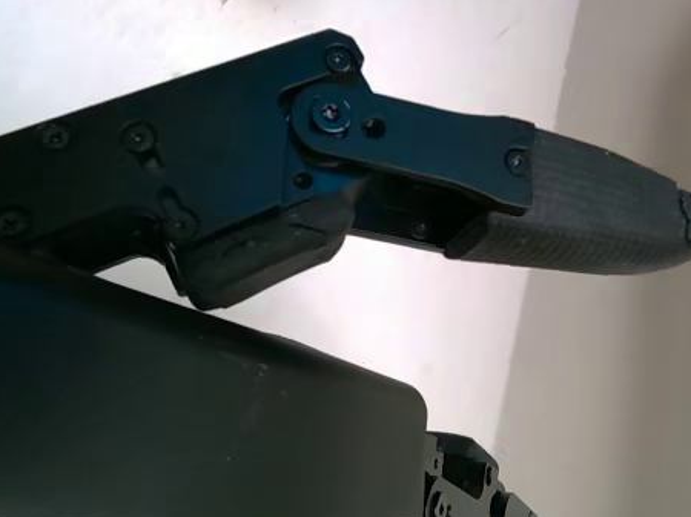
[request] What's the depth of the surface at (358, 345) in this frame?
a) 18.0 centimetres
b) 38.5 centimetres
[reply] b) 38.5 centimetres
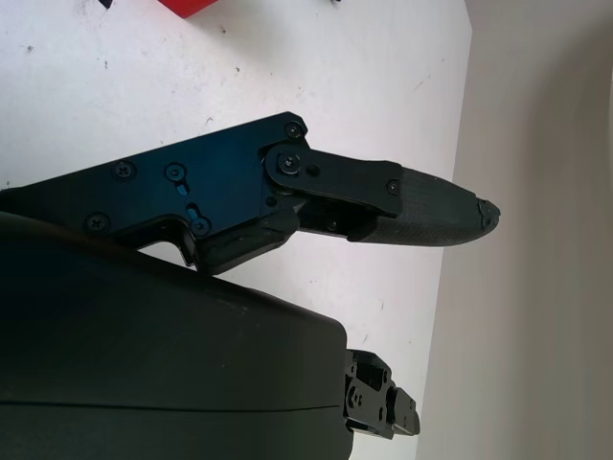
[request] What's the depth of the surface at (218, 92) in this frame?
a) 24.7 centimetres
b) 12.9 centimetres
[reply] a) 24.7 centimetres
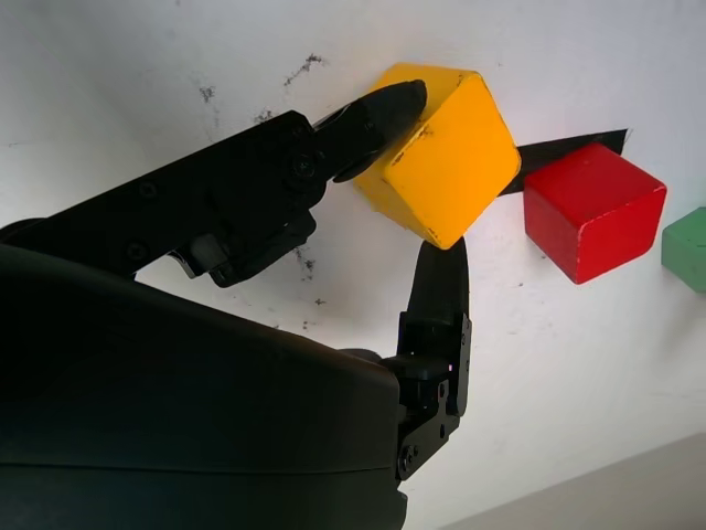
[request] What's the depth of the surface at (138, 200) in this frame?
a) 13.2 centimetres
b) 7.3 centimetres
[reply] b) 7.3 centimetres
